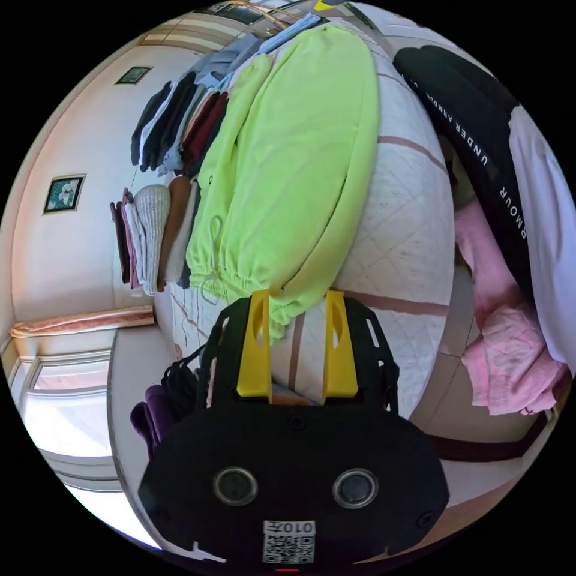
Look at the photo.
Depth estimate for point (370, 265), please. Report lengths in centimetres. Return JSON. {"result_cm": 18.6}
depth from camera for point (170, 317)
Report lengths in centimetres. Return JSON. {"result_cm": 105.2}
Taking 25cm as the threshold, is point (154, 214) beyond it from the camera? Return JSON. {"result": true}
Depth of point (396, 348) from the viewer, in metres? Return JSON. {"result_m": 0.174}
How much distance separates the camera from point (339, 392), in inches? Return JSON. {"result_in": 2.4}
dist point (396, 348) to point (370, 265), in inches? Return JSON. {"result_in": 4.2}
